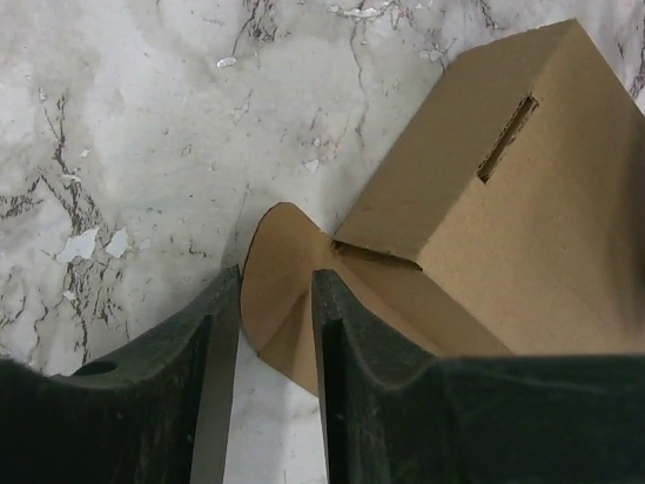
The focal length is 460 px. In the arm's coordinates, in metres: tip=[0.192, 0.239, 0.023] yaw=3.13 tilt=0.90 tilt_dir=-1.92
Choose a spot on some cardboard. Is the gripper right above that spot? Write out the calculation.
Cardboard: at (509, 229)
Spot straight below the gripper: (268, 272)
Gap right in the picture ≈ 0.053 m
Gap up in the picture ≈ 0.017 m
Picture right, in the arm's axes = (cos(yaw), sin(yaw)) = (cos(3.13), sin(3.13)) = (-1.000, 0.012)
Picture up, in the arm's axes = (-sin(yaw), cos(yaw)) = (-0.012, -1.000)
Move = gap right * picture right + gap up * picture up = 0.053 * (-1.000, 0.012) + 0.017 * (-0.012, -1.000) = (-0.053, -0.016) m
Target = tip + move = (0.192, 0.239) + (-0.053, -0.016) = (0.139, 0.223) m
Distance to move = sqrt((-0.053)^2 + (-0.016)^2) = 0.055 m
Lined up (within 0.02 m)? 0.055 >= 0.02, so no
